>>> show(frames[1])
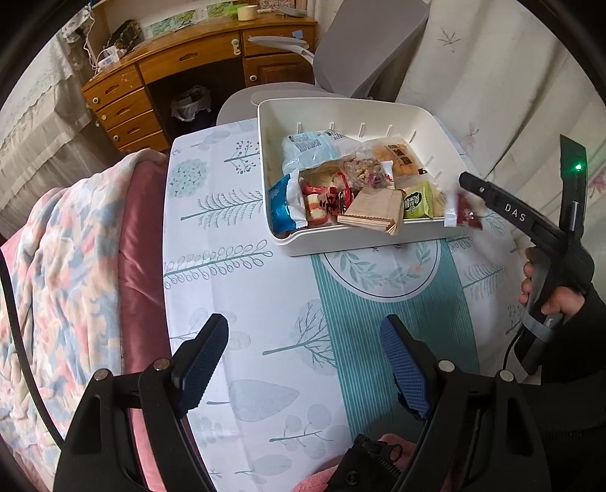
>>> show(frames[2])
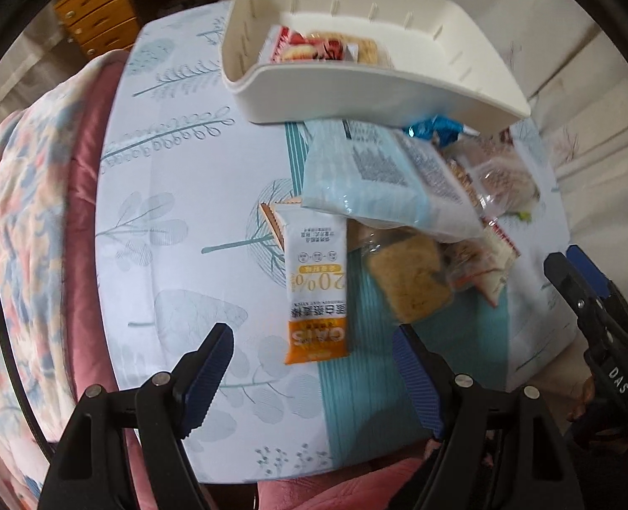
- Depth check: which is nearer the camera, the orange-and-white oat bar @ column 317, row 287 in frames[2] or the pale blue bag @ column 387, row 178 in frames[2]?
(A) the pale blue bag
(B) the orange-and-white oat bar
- A
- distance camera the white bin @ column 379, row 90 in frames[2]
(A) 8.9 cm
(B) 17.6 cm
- B
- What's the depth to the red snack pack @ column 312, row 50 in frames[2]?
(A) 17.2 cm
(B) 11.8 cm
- A
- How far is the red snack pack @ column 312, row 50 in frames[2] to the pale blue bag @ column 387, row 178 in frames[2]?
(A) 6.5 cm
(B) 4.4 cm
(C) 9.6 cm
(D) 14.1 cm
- D
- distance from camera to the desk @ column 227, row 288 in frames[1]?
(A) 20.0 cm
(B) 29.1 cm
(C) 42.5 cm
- B
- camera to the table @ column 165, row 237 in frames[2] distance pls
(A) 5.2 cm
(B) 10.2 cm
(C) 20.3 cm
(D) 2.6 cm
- C
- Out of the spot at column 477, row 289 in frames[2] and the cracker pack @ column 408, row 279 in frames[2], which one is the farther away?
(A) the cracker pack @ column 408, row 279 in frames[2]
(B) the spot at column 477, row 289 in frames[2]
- B
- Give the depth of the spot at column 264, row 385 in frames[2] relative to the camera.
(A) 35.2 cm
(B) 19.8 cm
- B
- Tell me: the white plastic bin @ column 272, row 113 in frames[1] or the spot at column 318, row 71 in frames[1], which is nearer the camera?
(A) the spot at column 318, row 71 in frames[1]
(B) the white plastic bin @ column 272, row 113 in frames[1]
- B
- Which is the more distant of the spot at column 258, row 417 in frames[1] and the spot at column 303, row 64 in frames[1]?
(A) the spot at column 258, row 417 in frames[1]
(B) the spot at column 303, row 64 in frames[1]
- B
